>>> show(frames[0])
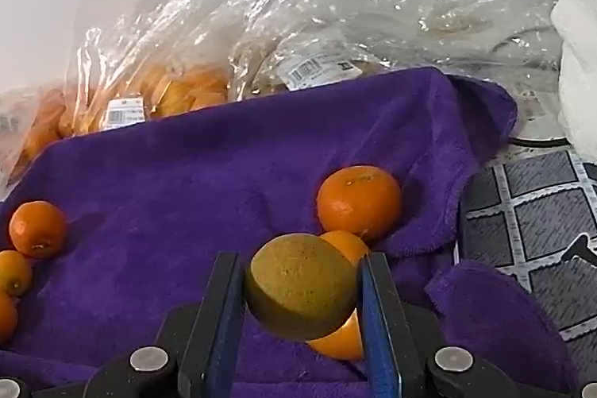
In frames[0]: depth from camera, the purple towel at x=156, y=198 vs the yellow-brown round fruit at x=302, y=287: farther
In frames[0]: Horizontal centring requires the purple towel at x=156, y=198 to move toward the right.
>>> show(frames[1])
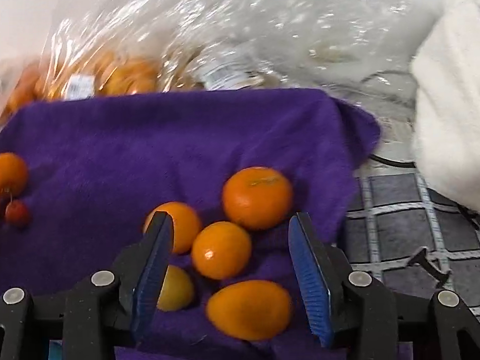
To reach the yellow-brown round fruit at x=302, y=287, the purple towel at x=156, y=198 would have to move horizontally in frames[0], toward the right.
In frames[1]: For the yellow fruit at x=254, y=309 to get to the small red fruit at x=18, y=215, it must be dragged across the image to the left.
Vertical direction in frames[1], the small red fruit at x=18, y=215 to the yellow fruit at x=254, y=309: down.
